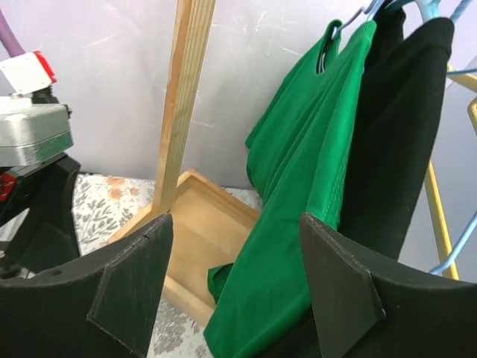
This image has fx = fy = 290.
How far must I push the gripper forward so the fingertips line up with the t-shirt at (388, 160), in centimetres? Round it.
3 centimetres.
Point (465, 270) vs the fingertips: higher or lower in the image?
Lower.
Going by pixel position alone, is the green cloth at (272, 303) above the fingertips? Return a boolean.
False.
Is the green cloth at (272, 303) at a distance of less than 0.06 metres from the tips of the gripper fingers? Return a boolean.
False
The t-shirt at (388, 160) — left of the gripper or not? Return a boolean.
False
